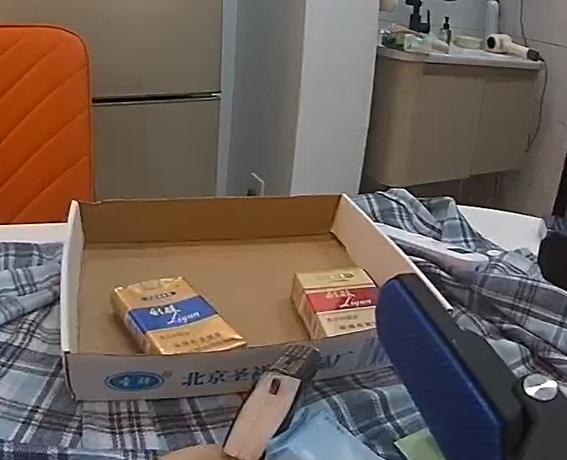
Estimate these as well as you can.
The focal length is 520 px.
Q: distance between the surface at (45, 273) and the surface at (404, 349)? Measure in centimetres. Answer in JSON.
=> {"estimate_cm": 33.6}
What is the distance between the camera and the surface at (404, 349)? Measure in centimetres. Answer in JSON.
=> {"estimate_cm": 10.7}
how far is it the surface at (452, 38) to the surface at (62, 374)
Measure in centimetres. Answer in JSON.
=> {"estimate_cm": 207.0}
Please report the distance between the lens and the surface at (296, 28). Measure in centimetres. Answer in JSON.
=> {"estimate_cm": 127.7}
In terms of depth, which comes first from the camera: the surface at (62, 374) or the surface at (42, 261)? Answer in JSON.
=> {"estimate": "surface at (62, 374)"}
